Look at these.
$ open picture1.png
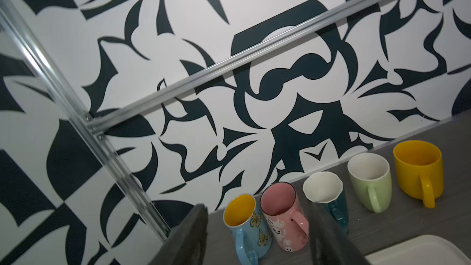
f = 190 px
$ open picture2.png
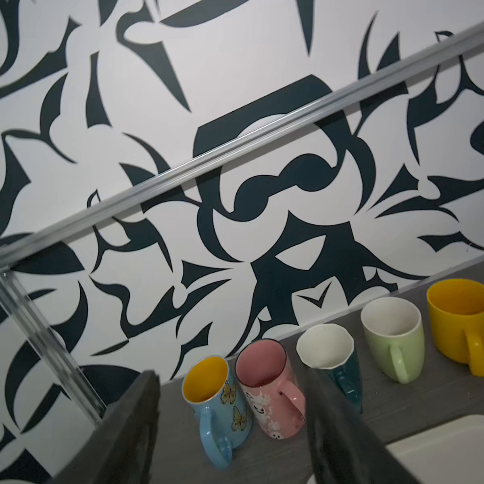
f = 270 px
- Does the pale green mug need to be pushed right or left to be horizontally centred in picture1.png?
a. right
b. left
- b. left
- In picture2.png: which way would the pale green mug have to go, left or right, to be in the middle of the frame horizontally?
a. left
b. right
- a. left
